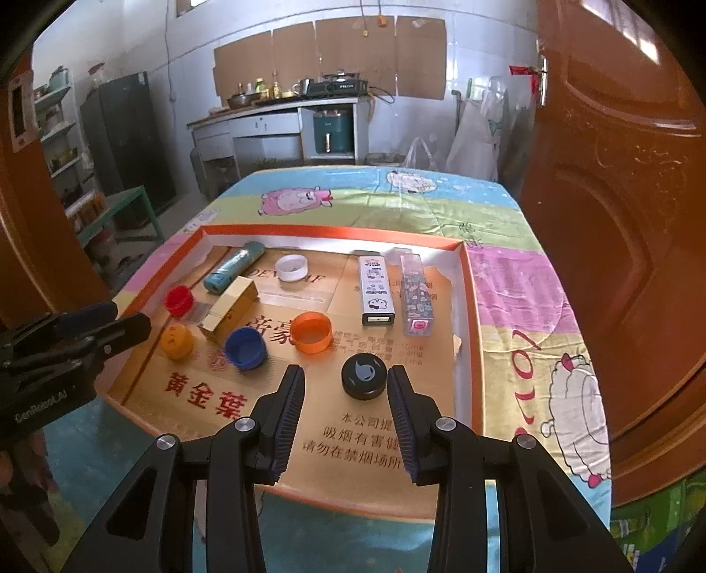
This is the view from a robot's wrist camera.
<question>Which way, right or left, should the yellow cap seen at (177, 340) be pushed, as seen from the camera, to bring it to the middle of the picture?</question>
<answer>right</answer>
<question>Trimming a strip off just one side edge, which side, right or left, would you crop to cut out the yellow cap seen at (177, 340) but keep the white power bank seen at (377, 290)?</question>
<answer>left</answer>
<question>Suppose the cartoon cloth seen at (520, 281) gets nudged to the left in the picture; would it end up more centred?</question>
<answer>yes</answer>
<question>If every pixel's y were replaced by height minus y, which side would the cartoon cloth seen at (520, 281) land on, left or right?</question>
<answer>right</answer>
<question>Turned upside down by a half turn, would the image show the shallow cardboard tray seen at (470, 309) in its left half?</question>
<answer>yes</answer>
